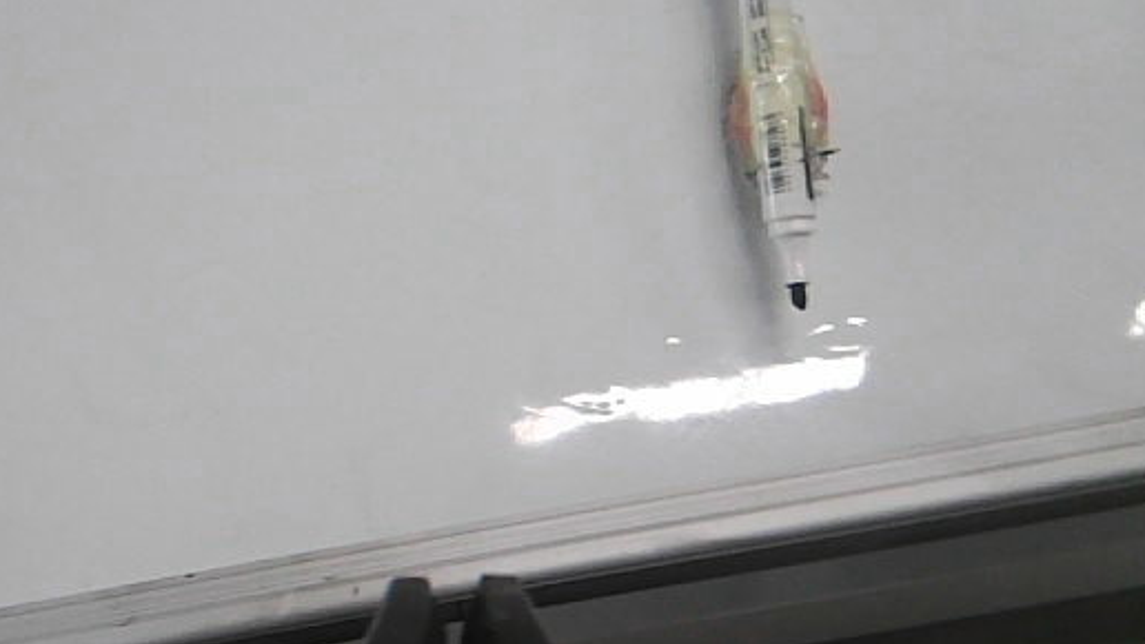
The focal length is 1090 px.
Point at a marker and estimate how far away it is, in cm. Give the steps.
Location: (777, 98)
Endpoints: (734, 87), (816, 76)
Span in the image = √((816 - 734)² + (87 - 76)²) = 83 px
Real span ≈ 2.5 cm
Distance from the camera = focal length × real span / span in the image = 1090 × 2.5 / 83 = 32.8 cm
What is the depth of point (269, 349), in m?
0.33
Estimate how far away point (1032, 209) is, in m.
0.34
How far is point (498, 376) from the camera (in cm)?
33.1
